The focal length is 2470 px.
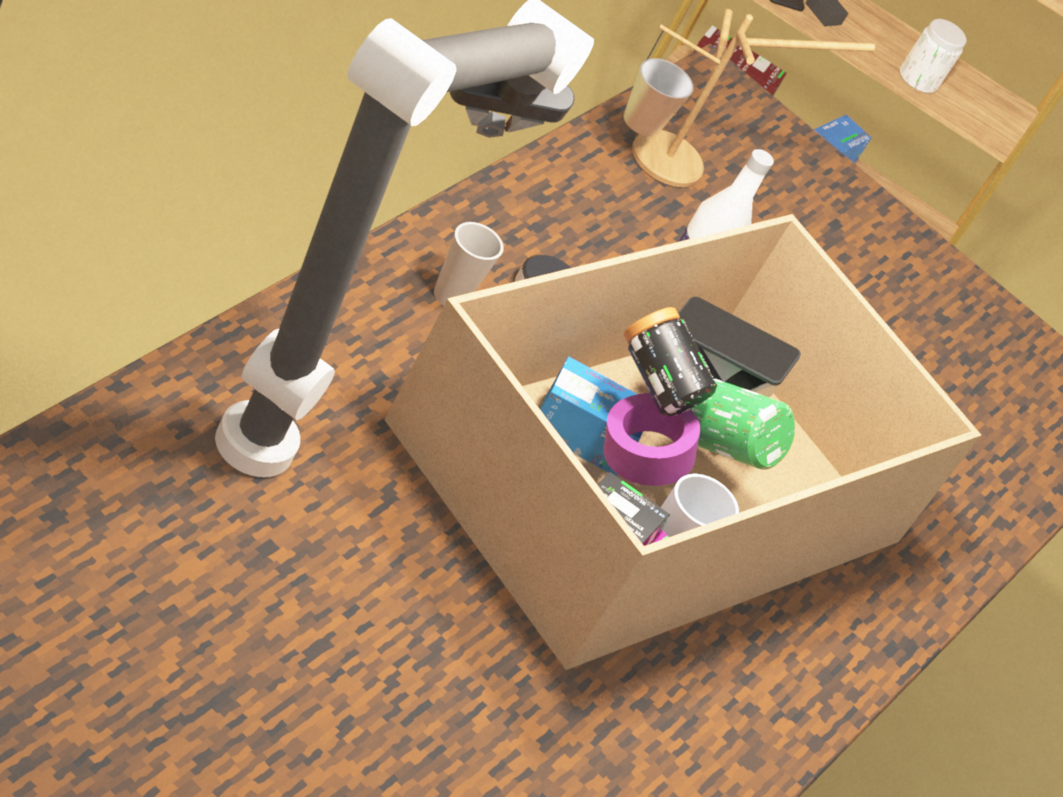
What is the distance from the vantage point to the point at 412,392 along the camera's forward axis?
2.99 m

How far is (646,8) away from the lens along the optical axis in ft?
17.04

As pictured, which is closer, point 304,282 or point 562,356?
point 304,282

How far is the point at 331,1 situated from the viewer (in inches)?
188.31

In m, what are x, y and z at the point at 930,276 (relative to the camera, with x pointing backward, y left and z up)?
(-3.694, -0.598, 0.182)

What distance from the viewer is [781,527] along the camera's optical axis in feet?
9.64

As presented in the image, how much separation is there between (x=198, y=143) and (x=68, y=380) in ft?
2.19

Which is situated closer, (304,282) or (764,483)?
(304,282)

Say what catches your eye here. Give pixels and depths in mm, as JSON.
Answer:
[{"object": "box", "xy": [584, 410], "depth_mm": 3078}, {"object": "jar", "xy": [745, 426], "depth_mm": 3000}]

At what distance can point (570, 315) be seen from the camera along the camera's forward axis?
3098mm

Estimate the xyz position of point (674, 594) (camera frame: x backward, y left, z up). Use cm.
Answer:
(-289.9, -16.8, -23.1)

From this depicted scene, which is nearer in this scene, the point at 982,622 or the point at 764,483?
the point at 764,483

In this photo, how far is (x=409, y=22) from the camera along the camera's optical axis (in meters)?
4.83

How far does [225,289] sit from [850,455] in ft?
4.24

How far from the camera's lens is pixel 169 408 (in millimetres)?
2913

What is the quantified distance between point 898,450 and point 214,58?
1.82 m

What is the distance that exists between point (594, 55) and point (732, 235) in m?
1.88

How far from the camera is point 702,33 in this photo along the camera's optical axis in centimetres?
521.4
